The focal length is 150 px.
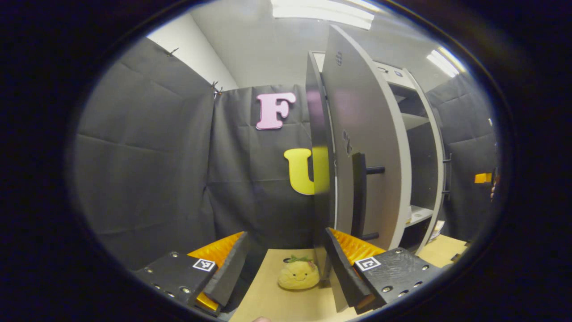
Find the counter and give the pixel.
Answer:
[277,299]

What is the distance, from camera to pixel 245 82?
230.4 cm

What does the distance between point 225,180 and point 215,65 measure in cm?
189.5

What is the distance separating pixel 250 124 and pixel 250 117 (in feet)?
0.231

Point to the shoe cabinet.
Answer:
(420, 133)

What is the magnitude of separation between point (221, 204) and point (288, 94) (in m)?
1.015

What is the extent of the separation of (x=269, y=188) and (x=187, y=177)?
0.500m

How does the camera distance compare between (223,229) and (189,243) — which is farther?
(223,229)

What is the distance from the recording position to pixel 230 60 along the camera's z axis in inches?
62.15

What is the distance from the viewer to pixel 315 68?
15.11 inches

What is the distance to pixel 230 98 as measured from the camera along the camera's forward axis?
97.9 cm

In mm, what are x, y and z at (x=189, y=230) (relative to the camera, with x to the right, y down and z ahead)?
(-522, 418, 559)

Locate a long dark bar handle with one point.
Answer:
[359, 197]

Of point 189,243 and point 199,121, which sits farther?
point 199,121

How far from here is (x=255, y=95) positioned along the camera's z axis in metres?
0.991

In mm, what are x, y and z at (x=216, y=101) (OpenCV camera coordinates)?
(-566, -559, 967)

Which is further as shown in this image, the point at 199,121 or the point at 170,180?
the point at 199,121

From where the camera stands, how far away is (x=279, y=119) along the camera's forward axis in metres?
0.952

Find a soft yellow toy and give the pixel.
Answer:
(299,274)

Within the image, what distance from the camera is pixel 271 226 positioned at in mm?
820

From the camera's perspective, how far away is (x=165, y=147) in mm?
526
